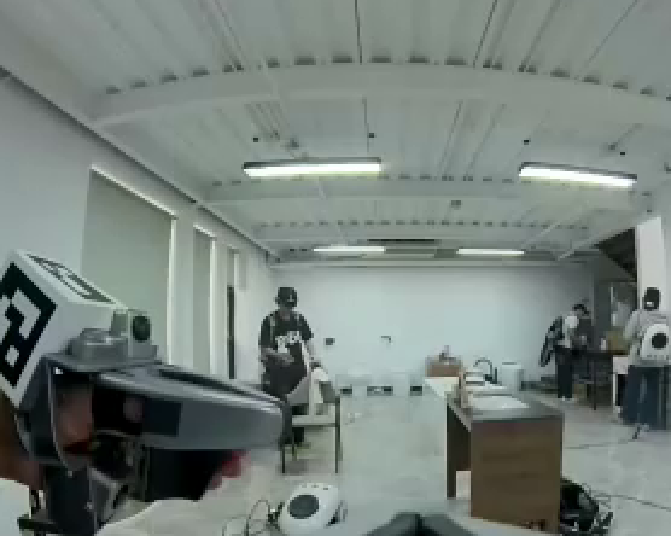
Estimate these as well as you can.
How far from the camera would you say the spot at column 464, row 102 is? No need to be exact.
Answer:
265 cm.
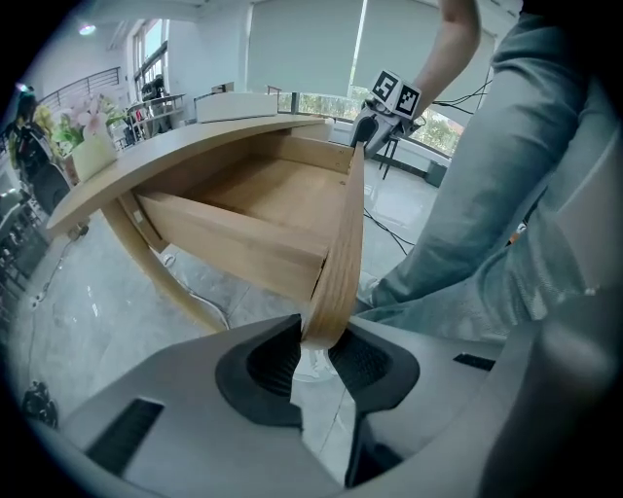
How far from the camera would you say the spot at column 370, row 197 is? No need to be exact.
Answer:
105 cm.
